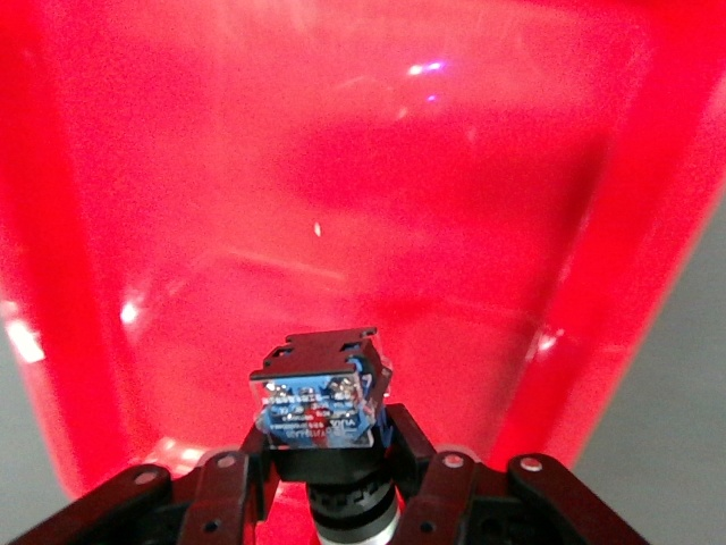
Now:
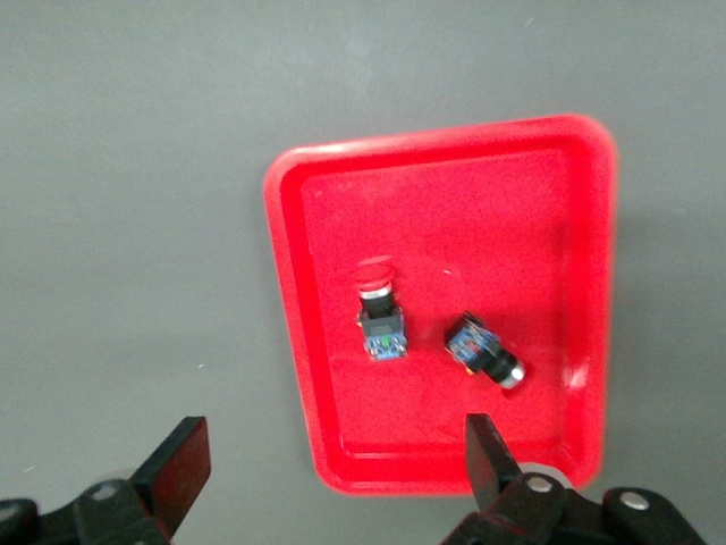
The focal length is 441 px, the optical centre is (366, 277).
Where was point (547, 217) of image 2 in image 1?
[557, 169]
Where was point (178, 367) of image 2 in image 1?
out of view
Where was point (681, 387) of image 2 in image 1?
[669, 511]
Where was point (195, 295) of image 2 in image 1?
out of view
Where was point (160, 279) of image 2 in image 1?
out of view
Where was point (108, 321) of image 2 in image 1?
out of view
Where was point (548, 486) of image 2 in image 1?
on the gripper
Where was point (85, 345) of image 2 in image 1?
out of view
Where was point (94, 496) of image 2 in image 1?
on the gripper
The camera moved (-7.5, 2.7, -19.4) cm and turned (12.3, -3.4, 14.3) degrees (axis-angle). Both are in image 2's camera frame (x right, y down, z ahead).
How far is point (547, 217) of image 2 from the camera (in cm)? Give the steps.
Match in image 1: (557, 169)
Lens distortion: small
With the camera's turn undone = (557, 169) rotated by (-12.3, 3.4, -14.3) degrees = (559, 217)
Disparity in x = 559 - 547 = 12 px
Pixels from centre = 559 - 366 = 193 px
Depth = (focal length · move right - pixels from centre · move ahead) / disparity = (441 · (-7.5) - 193 · (-19.4)) / 12 = (-3307.5 - (-3744.2)) / 12 = 436.7 / 12 = 36.4 cm
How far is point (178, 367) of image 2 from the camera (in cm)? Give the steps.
Match in image 1: out of view, so can't triangulate
Estimated depth ≈ 44.5 cm
